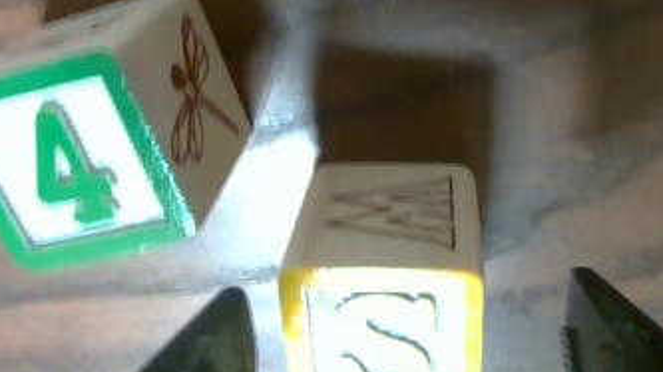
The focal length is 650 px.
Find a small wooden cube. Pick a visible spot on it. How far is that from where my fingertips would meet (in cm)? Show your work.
Where the fingertips would meet: pixel (390, 335), depth ≈ 9.5 cm
Small wooden cube: pixel (383, 263), depth ≈ 9.1 cm
Ahead = object depth − fingertip depth = 9.1 − 9.5 = -0.4 cm
Right of the fingertips ≈ -0.1 cm
Down from the fingertips ≈ -1.2 cm
Total distance = √(ahead² + right² + down²) = √((-0.4)² + (-0.1)² + (-1.2)²) = 1.3 cm
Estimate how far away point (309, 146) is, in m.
0.119
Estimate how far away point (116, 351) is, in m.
0.144
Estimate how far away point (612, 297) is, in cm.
8.2
